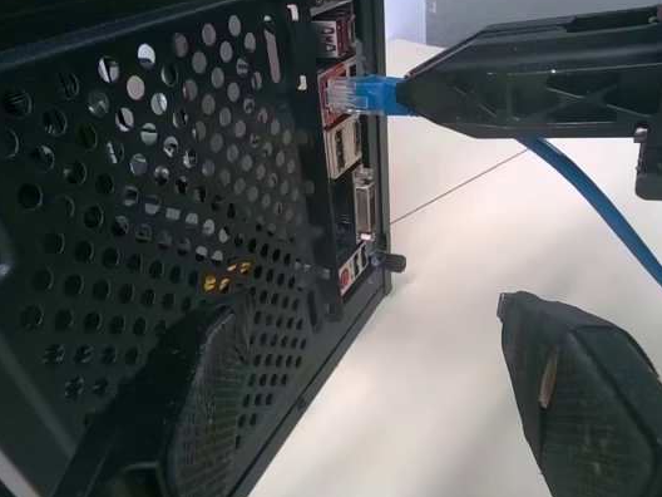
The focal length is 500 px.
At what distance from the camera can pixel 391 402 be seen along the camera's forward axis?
22.2 cm

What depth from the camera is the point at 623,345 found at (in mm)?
70

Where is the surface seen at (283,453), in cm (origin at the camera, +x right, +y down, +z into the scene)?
(-2.0, 8.6, 20.4)

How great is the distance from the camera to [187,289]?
0.141 meters

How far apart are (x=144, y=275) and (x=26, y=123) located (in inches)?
1.78

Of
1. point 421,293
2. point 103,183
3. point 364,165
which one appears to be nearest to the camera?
point 103,183

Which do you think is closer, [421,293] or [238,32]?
[238,32]

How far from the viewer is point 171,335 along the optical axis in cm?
9.1

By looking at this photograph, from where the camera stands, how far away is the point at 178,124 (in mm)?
128

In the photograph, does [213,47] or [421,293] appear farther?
[421,293]

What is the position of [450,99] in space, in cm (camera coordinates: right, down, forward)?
(3.6, -4.5, 15.0)

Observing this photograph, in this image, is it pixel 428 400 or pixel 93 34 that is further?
pixel 428 400

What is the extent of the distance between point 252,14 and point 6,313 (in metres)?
0.102

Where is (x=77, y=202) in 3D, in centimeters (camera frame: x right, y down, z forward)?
(-5.4, -1.0, 10.6)

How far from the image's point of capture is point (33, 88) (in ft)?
0.308

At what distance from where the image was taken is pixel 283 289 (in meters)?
0.189

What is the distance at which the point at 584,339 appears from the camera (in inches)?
2.80

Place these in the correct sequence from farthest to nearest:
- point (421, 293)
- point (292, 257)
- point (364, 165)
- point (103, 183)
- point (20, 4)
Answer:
point (421, 293) > point (364, 165) > point (292, 257) > point (103, 183) > point (20, 4)

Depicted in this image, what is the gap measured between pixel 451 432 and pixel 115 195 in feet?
0.530

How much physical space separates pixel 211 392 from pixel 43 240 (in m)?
0.051

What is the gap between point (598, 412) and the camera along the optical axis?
0.212 feet

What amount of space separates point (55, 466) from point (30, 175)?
6.6 cm
